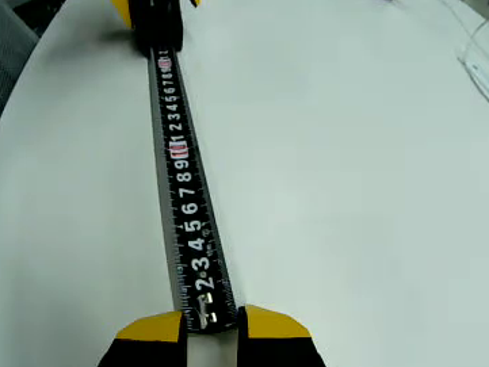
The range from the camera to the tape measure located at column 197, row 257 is 13.2 centimetres.
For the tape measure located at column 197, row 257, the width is 2.7 centimetres.
